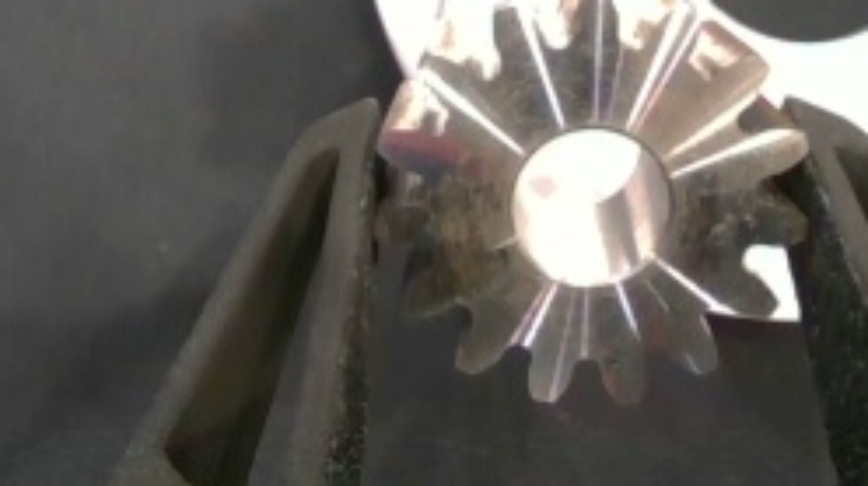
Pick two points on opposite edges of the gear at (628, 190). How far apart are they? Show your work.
Physical span ≈ 3.6 cm
Endpoints: (393, 190), (771, 190)
Span in pixels = 771 - 393 = 378 px
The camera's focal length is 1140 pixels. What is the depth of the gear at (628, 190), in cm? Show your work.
Distance from the camera = focal length · physical span / span in pixels = 1140 · 3.6 / 378 = 10.9 cm
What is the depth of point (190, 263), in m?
0.184
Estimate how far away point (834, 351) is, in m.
0.100
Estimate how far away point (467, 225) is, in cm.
11.0
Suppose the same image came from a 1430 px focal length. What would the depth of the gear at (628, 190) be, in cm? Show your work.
Distance from the camera = focal length · physical span / span in pixels = 1430 · 3.6 / 378 = 13.6 cm
